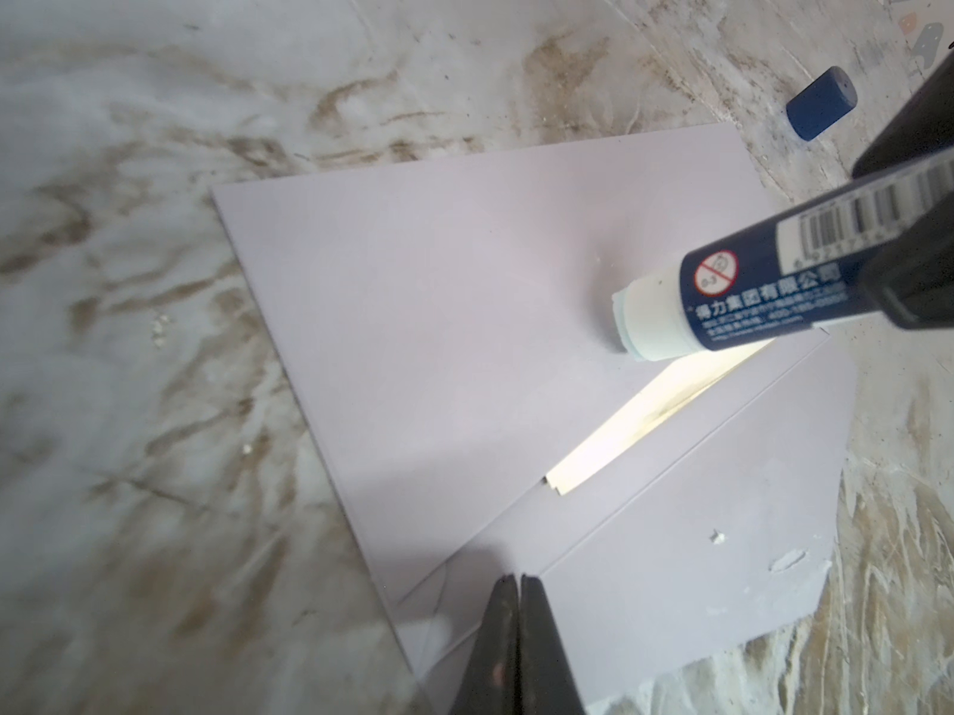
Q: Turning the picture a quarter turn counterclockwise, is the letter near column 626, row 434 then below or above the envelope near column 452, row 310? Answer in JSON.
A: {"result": "above"}
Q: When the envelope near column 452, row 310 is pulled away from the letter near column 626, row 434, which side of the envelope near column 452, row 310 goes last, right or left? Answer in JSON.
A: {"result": "right"}
